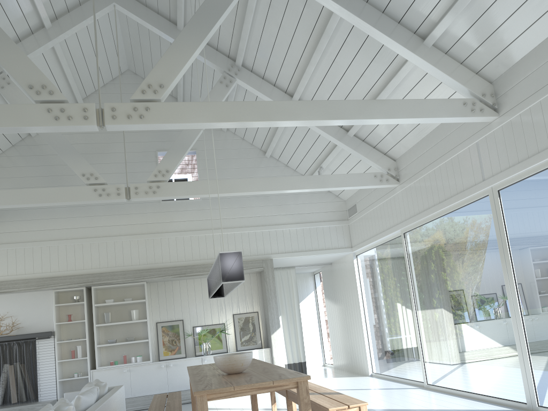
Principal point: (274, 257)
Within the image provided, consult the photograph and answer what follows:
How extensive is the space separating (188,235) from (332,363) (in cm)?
578

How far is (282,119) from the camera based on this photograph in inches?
177

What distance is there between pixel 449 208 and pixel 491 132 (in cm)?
117

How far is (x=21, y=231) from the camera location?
8216 millimetres

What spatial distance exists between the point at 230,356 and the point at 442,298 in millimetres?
3349

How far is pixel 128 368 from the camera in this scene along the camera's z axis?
826 centimetres

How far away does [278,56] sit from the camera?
6472mm

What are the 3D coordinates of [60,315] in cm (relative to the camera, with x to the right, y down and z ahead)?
(-384, 105, 850)

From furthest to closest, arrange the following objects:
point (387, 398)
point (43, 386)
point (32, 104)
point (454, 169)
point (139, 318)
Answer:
point (139, 318), point (43, 386), point (387, 398), point (454, 169), point (32, 104)

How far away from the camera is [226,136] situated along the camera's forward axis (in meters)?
9.23

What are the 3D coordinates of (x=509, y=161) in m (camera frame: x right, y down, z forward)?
(2.44, -0.99, 4.90)

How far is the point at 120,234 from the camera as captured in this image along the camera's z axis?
8.54 m

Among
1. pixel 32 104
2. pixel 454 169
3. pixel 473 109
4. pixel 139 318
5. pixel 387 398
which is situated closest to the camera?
pixel 32 104

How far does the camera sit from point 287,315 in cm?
1025

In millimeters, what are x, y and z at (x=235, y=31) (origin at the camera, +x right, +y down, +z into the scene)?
(-530, -3080, 6446)

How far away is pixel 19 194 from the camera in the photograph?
613 cm

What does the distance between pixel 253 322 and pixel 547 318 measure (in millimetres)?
5463

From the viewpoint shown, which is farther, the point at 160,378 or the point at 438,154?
the point at 160,378

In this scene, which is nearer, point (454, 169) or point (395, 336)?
point (454, 169)

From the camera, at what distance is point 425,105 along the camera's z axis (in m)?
4.83

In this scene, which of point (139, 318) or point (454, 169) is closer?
point (454, 169)

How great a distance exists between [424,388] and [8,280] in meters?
7.01

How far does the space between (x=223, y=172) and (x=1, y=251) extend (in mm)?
4135
